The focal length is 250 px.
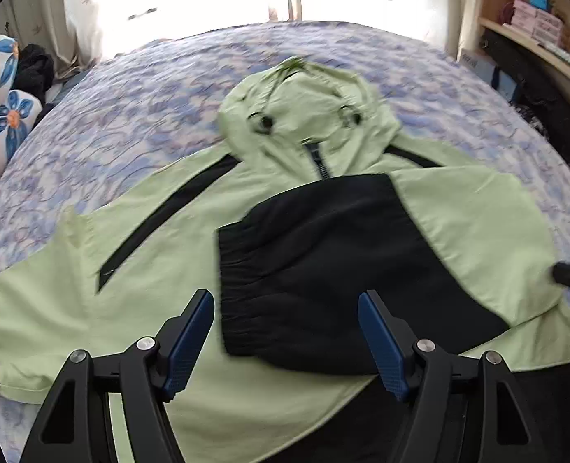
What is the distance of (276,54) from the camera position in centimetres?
47.6

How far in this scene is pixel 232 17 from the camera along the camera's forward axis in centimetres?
81.4

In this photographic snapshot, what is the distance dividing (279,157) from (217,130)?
11.8 centimetres

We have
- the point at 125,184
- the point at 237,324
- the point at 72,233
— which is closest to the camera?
the point at 237,324

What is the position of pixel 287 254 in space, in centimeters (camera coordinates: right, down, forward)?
(0.2, 1.9, 20.3)

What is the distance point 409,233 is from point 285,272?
0.388ft

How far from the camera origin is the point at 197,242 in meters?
0.217

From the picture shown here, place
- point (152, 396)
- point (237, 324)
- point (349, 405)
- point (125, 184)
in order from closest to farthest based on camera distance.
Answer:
1. point (152, 396)
2. point (349, 405)
3. point (237, 324)
4. point (125, 184)

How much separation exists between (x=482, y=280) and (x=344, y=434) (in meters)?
0.186

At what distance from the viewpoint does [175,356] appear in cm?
6.9

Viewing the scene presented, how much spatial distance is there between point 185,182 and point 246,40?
60.4 cm

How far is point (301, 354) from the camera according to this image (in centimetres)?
15.8

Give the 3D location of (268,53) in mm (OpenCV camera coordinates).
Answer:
(-36, -411, 482)

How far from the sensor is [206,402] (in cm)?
13.4

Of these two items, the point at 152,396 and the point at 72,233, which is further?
the point at 72,233

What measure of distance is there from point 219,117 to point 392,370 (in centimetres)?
31.3

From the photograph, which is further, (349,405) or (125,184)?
(125,184)

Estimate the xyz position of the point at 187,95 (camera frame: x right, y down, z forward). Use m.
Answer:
(-0.179, -0.249, 0.393)

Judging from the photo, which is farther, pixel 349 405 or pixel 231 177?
pixel 231 177

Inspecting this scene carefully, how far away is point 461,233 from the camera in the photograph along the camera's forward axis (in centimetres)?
21.9

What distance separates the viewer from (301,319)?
173 mm

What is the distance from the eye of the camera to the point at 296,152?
281mm

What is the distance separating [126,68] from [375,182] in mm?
831
